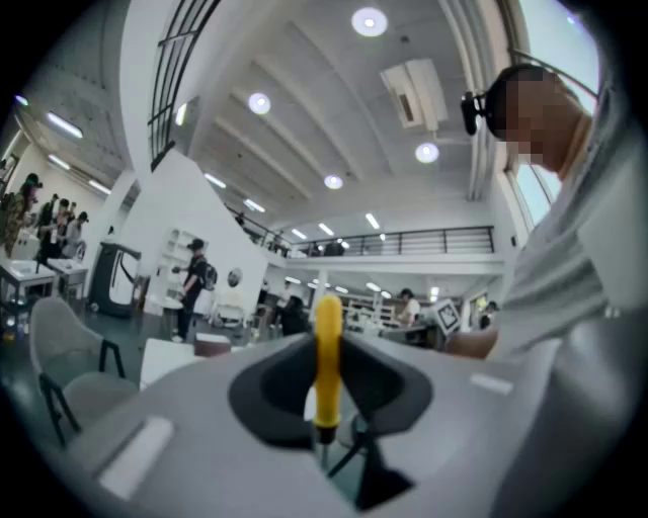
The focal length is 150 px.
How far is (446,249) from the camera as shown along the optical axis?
325.0cm

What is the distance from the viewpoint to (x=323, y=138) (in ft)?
14.425

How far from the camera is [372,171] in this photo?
203.75 inches

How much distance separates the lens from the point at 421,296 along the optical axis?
21.614 feet

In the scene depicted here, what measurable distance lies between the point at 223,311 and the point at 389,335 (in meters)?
4.256

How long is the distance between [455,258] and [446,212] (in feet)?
5.066

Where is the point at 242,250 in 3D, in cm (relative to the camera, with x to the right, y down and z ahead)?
(-230.8, -25.6, 396.0)

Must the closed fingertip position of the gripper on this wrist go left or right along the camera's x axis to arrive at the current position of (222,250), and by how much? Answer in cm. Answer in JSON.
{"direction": "left", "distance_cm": 263.9}

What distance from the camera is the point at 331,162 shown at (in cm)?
531.1

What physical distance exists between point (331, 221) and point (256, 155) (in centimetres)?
461.0

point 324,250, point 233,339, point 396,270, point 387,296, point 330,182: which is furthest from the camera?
point 387,296

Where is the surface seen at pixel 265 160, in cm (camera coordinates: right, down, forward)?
(-238.5, -399.7, 528.3)

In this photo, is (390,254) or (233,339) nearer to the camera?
(233,339)

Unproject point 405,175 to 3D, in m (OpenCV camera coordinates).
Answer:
(2.850, -2.994, 4.666)

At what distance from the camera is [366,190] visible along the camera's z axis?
550.2cm

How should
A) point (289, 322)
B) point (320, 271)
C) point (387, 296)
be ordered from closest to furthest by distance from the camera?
point (289, 322)
point (320, 271)
point (387, 296)

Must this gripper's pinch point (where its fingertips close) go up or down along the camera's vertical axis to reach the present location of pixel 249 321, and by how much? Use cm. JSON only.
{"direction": "down", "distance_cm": 169.6}

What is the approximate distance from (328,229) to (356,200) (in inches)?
125.40

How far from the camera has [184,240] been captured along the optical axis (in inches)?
106.87

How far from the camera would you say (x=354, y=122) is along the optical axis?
360.9 centimetres

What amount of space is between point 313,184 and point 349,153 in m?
2.387

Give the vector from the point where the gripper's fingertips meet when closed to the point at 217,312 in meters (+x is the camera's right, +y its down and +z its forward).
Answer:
(-2.476, 1.152, 2.860)

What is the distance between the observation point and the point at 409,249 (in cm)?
389.5

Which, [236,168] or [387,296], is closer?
[236,168]

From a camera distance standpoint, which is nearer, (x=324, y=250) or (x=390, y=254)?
(x=390, y=254)

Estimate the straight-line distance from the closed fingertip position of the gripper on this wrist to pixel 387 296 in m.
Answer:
8.527

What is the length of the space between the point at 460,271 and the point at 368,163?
14.975 feet
